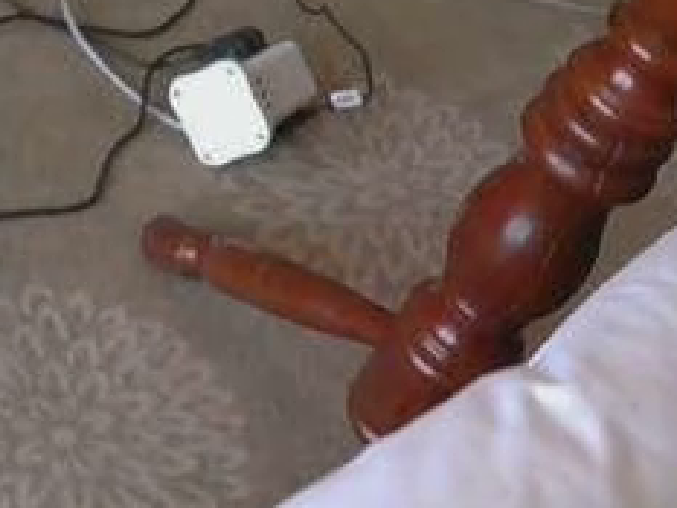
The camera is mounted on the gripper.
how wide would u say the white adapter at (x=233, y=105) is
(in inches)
4 in
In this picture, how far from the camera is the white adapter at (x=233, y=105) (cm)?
123 cm
